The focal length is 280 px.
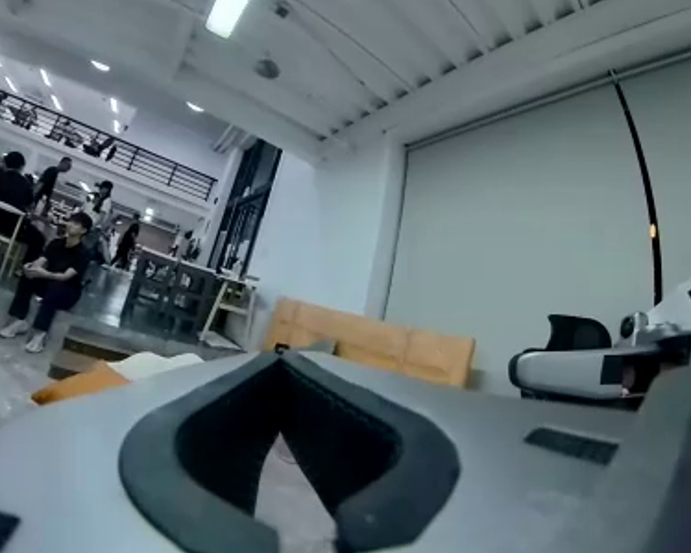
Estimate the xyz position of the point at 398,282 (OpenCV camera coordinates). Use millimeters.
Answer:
(411, 47, 2255)

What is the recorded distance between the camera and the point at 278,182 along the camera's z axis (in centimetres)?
391.3

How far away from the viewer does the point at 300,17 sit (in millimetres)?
1421

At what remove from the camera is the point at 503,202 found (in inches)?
69.02

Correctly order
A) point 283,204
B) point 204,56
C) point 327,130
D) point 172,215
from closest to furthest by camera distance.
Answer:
point 204,56
point 327,130
point 283,204
point 172,215

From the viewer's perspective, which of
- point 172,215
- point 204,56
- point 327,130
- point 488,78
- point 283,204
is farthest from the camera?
point 172,215

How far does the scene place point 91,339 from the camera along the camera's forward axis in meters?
1.66

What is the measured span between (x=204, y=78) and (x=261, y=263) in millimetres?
2380

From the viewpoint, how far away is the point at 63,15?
0.99 m

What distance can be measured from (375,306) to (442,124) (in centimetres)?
156.0

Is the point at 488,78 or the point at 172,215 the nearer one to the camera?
the point at 488,78

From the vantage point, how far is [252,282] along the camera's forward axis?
291.4cm

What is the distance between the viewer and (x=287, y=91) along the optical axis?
224.5 cm

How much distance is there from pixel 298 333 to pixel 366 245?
1.00 meters

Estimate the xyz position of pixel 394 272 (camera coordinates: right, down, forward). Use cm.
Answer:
(39.2, -2.6, 230.3)

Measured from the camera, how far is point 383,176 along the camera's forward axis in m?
2.35

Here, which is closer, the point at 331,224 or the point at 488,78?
the point at 488,78

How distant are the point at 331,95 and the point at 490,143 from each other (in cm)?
145.2

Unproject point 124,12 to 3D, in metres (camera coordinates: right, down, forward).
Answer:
(-1.745, -2.169, 1.177)

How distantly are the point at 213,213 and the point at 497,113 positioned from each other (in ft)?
15.61

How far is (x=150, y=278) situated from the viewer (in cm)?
254.6

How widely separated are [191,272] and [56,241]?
138.4 centimetres

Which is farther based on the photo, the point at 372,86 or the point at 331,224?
the point at 331,224
